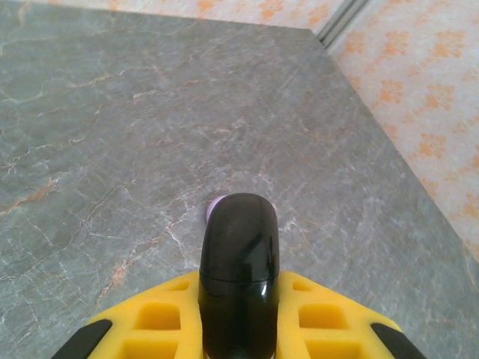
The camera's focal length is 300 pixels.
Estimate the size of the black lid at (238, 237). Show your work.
Real span ~ 1.9 cm
Endpoints: (204, 237), (278, 237)
Span in the image = 278 - 204 = 74 px
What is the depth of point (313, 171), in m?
0.438
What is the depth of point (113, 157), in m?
0.305
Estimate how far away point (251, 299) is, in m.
0.066
